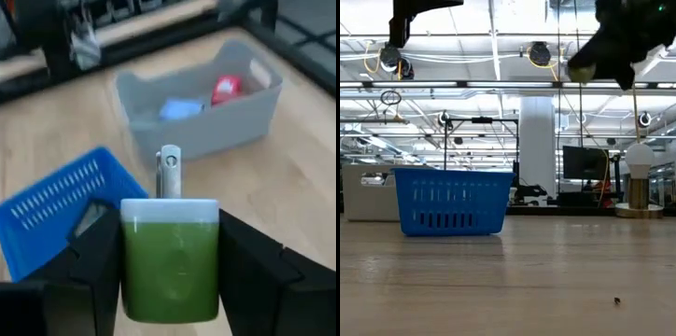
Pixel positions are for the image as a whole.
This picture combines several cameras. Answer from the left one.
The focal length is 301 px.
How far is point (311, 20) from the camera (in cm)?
215.4
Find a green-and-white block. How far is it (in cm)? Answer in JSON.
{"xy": [168, 256], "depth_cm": 8.4}
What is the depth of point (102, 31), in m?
0.707
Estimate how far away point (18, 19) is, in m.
0.502
